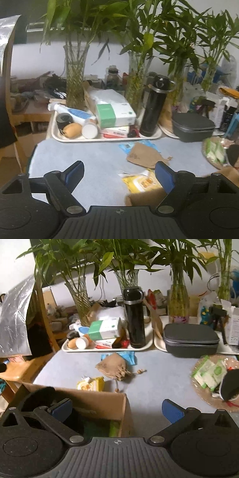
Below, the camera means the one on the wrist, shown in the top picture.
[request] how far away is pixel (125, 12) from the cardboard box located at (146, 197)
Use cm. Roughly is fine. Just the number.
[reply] 53
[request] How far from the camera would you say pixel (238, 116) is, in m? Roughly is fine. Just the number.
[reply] 0.62
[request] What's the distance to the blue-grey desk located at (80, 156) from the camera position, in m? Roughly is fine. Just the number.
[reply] 0.45
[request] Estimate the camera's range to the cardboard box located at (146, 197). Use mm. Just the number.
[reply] 203
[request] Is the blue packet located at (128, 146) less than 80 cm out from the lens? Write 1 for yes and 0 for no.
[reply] 1
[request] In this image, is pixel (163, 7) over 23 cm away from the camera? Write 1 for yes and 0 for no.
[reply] 1
